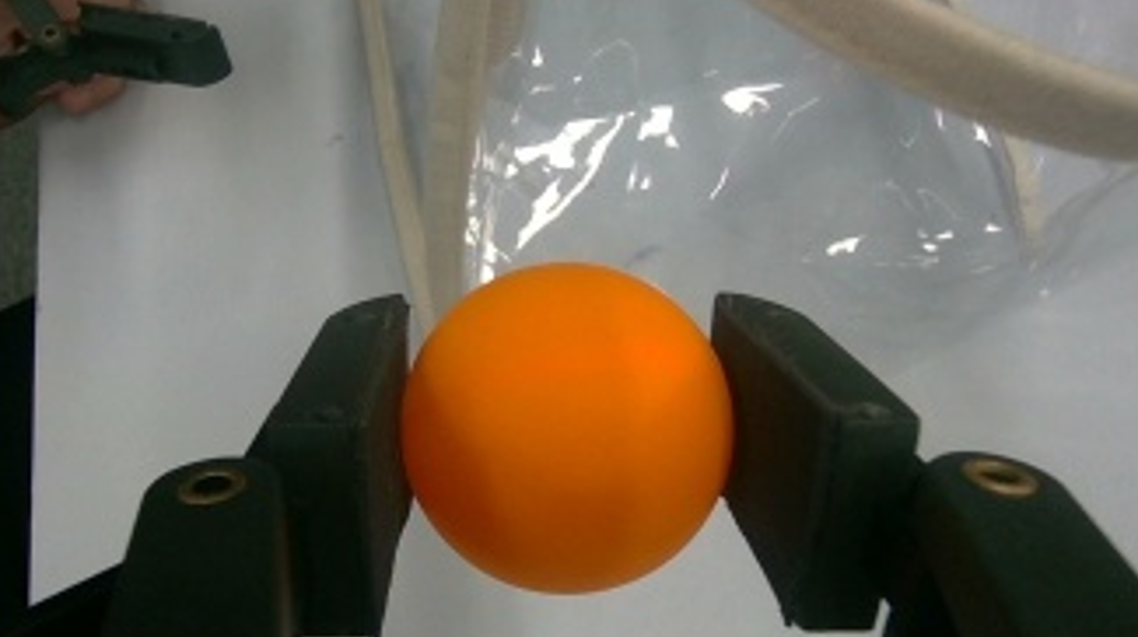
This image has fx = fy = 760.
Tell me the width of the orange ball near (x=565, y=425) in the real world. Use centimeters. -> 4.0 cm
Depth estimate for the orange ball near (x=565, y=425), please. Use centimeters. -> 8.8 cm
